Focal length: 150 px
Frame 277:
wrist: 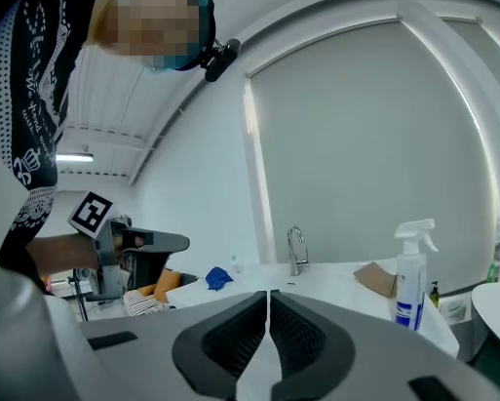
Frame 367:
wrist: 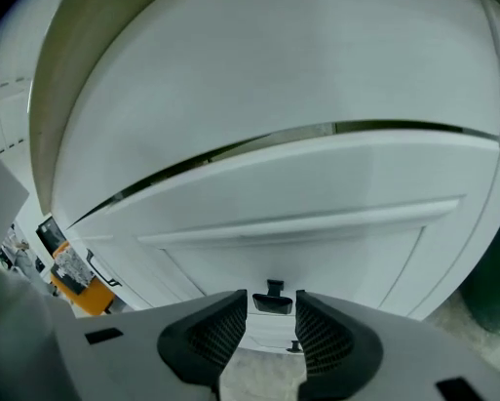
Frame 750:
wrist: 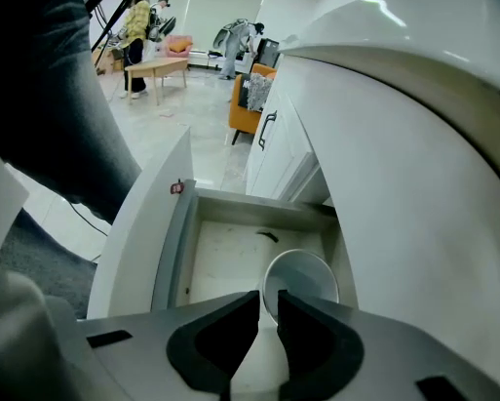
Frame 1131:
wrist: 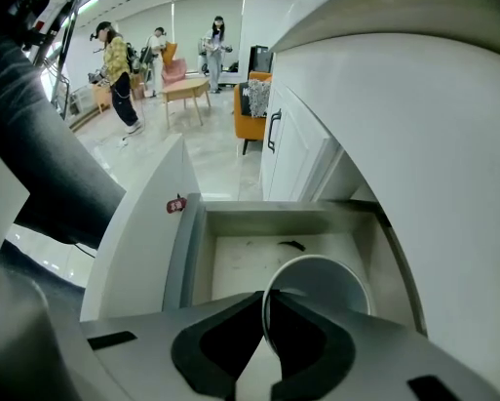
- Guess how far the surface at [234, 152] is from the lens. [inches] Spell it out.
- fifty-one inches
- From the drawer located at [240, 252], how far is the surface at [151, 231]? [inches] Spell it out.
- five inches
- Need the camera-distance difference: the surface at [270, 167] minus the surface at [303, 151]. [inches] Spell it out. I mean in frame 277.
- six inches
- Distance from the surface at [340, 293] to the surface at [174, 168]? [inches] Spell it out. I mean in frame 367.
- six inches
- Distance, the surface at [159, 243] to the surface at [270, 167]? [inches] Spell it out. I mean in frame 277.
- thirty-nine inches
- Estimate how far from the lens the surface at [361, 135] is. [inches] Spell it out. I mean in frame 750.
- three inches
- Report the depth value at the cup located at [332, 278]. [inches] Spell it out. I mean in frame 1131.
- four inches
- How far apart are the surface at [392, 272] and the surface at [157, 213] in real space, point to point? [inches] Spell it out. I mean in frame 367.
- seven inches
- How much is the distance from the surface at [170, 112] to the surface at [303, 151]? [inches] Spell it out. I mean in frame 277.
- seventy-eight inches
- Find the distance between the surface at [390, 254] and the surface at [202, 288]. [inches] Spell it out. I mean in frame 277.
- forty-two inches
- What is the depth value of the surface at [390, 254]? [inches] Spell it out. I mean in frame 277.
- twenty-one inches
